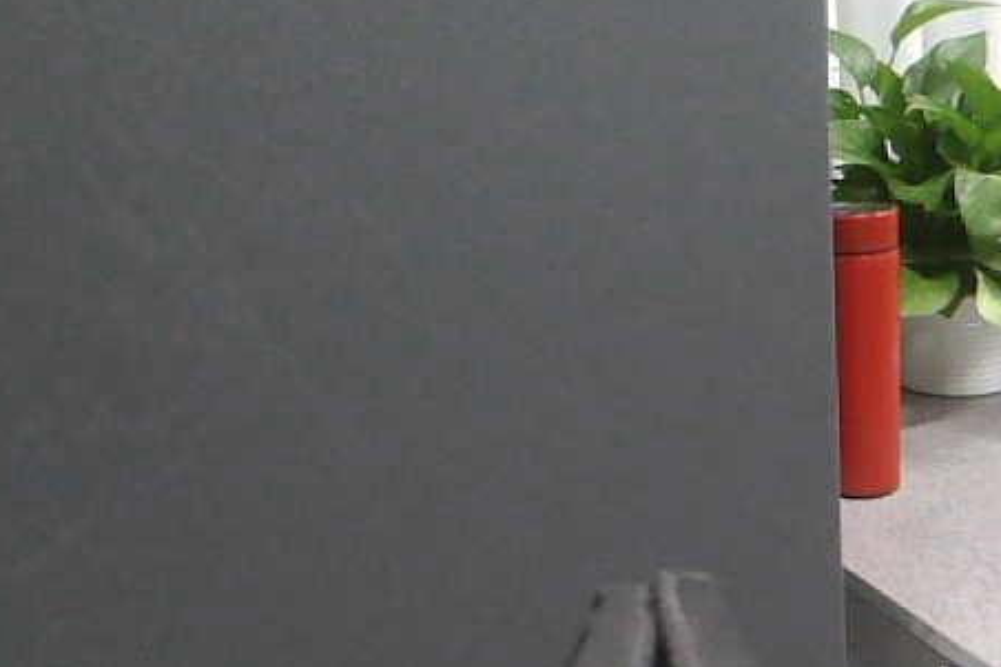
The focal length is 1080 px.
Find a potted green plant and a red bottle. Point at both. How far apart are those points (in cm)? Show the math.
Potted green plant: pixel (971, 222), depth ≈ 87.1 cm
Red bottle: pixel (867, 351), depth ≈ 79.2 cm
Gap across the image ≈ 14.2 cm
Depth gap = 87.1 − 79.2 = 7.9 cm
Distance = √(gap across the image² + depth gap²) = √(14.2² + 7.9²) = 16.2 cm
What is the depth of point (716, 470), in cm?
48.8
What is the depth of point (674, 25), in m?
0.427
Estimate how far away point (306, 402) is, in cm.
40.5
